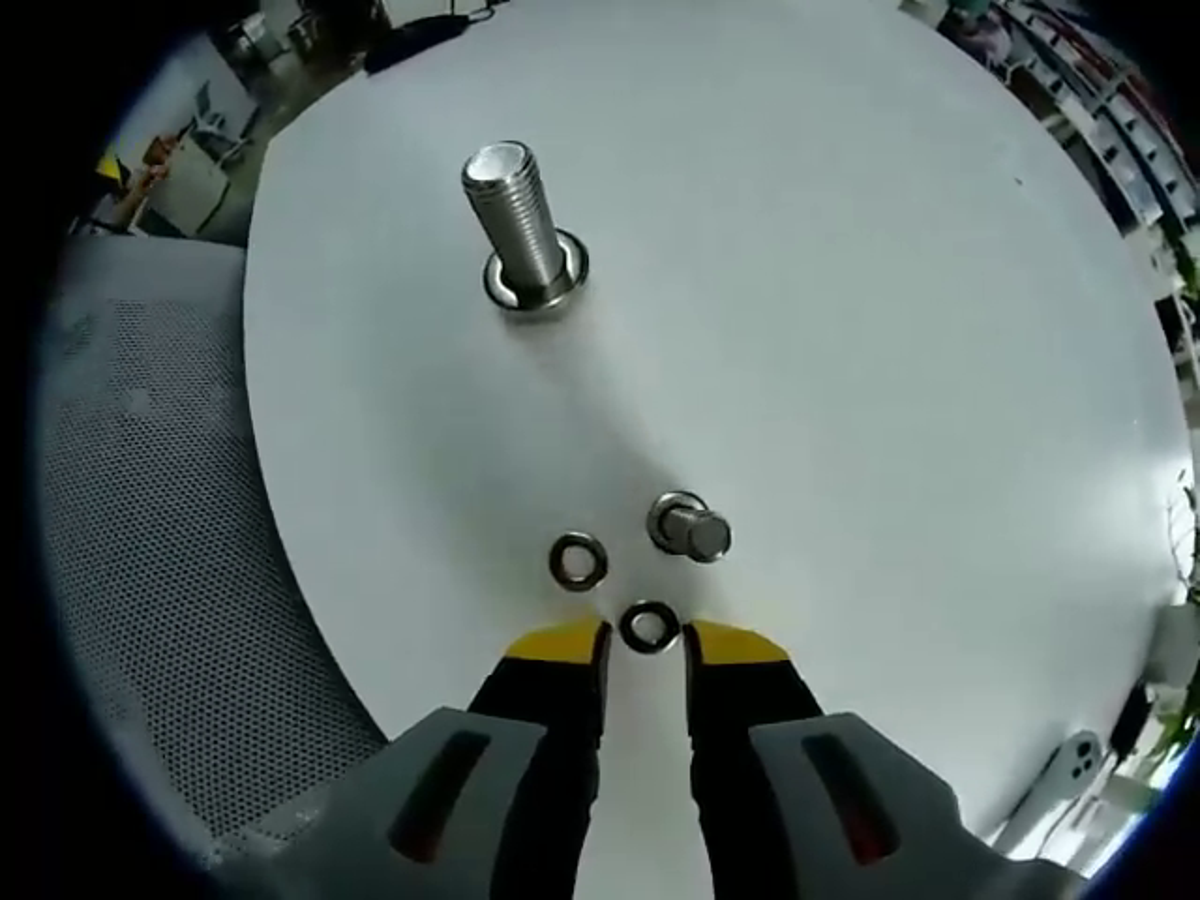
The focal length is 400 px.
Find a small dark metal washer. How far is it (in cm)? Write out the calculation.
Location: (572, 582)
Endpoints: (550, 562), (608, 562)
Apparent span = 608 - 550 = 58 px
Actual span ~ 1.9 cm
Distance from the camera = focal length * actual span / apparent span = 400 * 1.9 / 58 = 13.1 cm
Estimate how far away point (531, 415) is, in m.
0.133
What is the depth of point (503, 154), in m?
0.073
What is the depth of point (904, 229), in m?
0.145
